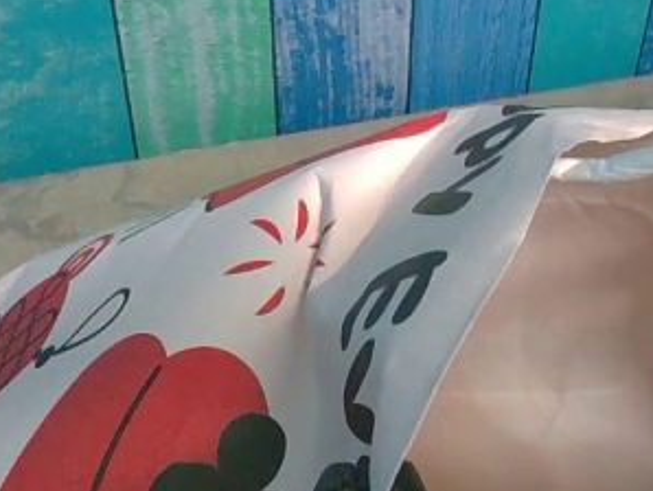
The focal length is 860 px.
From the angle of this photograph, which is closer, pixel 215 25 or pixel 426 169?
pixel 426 169

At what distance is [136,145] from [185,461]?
451 mm

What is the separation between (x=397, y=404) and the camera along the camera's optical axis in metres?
0.097

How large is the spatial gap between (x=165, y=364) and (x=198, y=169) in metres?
0.401

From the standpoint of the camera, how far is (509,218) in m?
0.109

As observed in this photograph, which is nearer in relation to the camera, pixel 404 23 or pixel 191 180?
pixel 191 180

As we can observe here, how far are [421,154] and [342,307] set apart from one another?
0.035m

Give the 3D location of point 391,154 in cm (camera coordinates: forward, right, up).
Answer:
(14.7, 1.1, 1.6)

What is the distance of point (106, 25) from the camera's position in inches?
19.91

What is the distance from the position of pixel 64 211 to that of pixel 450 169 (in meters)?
0.408

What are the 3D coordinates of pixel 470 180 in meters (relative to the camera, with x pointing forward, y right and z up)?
(0.124, 0.021, 0.010)

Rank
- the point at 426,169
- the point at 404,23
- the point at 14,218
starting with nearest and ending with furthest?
the point at 426,169
the point at 14,218
the point at 404,23

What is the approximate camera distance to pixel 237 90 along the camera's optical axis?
55.6 cm

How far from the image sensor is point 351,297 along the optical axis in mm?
124

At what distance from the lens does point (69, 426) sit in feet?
0.480

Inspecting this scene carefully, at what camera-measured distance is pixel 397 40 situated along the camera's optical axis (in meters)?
0.569

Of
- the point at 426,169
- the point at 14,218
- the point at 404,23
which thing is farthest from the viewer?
the point at 404,23

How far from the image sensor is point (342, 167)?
14.9cm

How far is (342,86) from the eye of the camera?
1.895 feet

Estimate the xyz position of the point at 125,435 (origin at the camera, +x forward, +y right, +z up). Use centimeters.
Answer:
(13.8, -3.2, -3.0)

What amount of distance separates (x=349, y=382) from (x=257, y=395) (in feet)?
0.086

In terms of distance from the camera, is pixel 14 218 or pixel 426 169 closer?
pixel 426 169

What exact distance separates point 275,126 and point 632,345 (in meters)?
0.452
